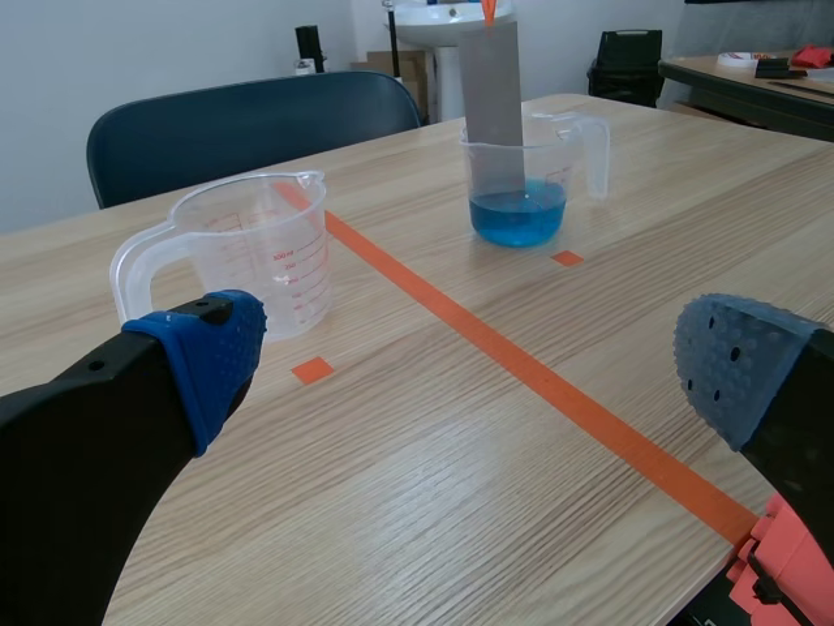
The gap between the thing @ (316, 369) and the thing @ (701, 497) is 0.083 metres.
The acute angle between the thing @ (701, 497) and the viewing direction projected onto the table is 31 degrees.
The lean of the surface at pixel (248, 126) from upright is 30 degrees.
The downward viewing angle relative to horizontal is 34 degrees.
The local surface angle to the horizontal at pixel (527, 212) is 86 degrees.
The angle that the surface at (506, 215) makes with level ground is 85 degrees.
